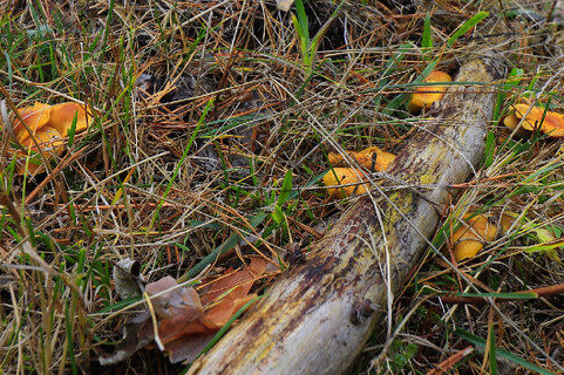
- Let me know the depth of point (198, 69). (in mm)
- 469 mm or so.
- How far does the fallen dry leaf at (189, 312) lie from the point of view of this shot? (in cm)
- Its depth is about 31.9 cm.
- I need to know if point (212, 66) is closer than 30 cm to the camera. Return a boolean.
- False
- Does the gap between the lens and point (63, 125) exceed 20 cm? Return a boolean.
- True
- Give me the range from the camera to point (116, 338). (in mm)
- It's 326 mm away.
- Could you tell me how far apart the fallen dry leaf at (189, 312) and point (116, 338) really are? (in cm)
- Roughly 3.7 cm in a straight line.
